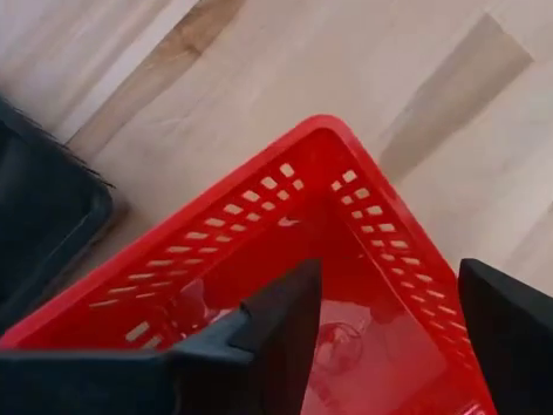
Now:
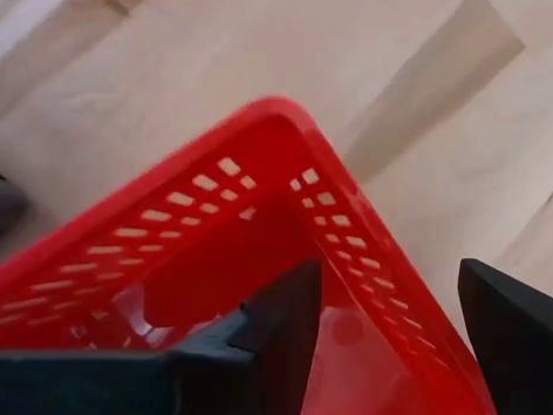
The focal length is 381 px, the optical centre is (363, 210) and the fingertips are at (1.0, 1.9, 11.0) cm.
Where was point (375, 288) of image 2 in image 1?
[411, 278]
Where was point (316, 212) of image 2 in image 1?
[355, 212]
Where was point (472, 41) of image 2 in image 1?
[485, 58]
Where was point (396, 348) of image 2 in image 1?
[434, 338]
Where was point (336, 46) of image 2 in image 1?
[368, 67]
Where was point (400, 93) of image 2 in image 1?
[424, 104]
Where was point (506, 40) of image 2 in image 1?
[516, 55]
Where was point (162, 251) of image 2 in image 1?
[219, 250]
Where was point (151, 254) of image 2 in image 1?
[210, 254]
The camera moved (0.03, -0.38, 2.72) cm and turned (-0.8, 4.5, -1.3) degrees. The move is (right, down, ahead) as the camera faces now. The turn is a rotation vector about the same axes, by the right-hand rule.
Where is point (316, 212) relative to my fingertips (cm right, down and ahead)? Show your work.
Same point in image 1: (355, 212)
Lens distortion: small
Corrected for the turn = (355, 212) rotated by (0.8, -4.5, 1.3) degrees = (325, 206)
Parallax in x = 325 − 316 = 9 px, too small to triangulate
Depth ≈ 12.9 cm
Right of the camera = (x − centre x) × depth ÷ focal length = (316 − 363) × 12.9 ÷ 381 = -1.6 cm
Down from the camera = (y − centre y) × depth ÷ focal length = (212 − 210) × 12.9 ÷ 381 = 0.1 cm
Offset = (right, down, depth) − fingertips = (-1.6, 0.1, 12.9) − (1.0, 1.9, 11.0) = (-2.6, -1.8, 1.9) cm
If I closed now, would that point be between the fingertips? no
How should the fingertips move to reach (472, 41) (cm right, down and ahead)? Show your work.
Same point in image 1: (485, 58)
Lens distortion: small
Corrected for the turn = (485, 58) rotated by (0.8, -4.5, 1.3) degrees = (457, 58)
Parallax in y = 58 − 41 = 17 px
Pixels from centre = 58 − 210 = -152 px
Depth = (focal length × move down − pixels from centre × move ahead) ÷ parallax = (381 × (-0.38) − (-152) × 2.72) ÷ 17 = (-144.78 − (-413.44)) ÷ 17 = 268.66 ÷ 17 = 15.8 cm
Right of the camera = (x − centre x) × depth ÷ focal length = (472 − 363) × 15.8 ÷ 381 = 4.5 cm
Down from the camera = (y − centre y) × depth ÷ focal length = (41 − 210) × 15.8 ÷ 381 = -7.0 cm
Offset = (right, down, depth) − fingertips = (4.5, -7.0, 15.8) − (1.0, 1.9, 11.0) = (3.5, -8.9, 4.8) cm
If I closed now, would that point be between the fingertips? no
